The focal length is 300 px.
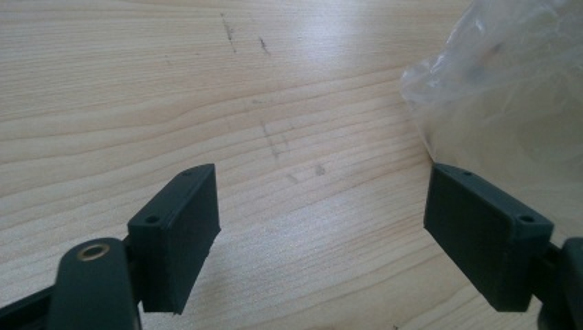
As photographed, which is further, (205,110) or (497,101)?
(205,110)

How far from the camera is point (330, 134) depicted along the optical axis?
18.0cm

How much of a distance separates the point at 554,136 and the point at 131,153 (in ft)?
0.606

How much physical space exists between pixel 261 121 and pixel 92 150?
88 mm

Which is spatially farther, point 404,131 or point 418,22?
point 418,22

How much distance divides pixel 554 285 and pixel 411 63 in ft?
0.650

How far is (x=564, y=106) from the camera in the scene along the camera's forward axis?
0.105 metres

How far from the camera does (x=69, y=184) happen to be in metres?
0.138

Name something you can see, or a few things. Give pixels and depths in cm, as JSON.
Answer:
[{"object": "plastic bag", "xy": [509, 90], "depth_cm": 12.2}]

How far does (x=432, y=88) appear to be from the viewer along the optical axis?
0.166 metres

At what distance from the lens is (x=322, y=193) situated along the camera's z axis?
6.28 inches

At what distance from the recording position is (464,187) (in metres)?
0.083

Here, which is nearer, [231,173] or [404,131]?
[231,173]

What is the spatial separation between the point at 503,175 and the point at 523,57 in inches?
1.86

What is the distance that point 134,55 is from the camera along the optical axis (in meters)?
0.183

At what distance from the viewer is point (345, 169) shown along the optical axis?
169 mm

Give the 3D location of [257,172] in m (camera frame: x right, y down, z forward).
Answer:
(-0.018, 0.004, 0.159)

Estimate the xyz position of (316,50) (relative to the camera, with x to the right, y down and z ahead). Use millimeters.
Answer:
(18, -83, 215)
